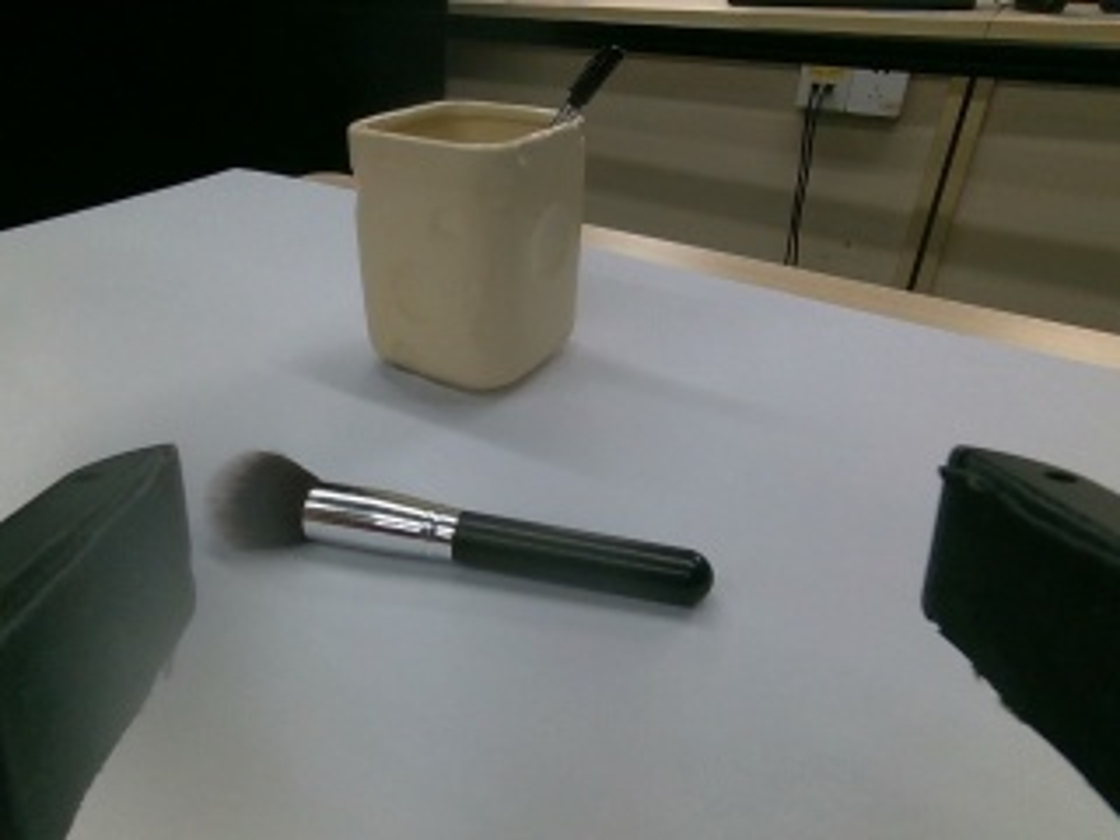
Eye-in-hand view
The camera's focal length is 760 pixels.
[request] Judging by the image, how wide do you think the silver ferrule at column 358, row 516 is? No need to be exact. Tell me briefly.
[reply] 2 centimeters or so.
[request] Find the true width of the cup at column 467, row 166. No need to be exact. Tell me briefly.
[reply] Looks like 10 centimeters.
[request] Measure the straight-line distance from the cup at column 467, row 166 to the silver ferrule at column 358, row 516. No need to be exact. Tell me briefly.
[reply] About 14 centimeters apart.
[request] How long is it, the silver ferrule at column 358, row 516? No need to be exact. Tell me briefly.
[reply] It's about 5 centimeters long.
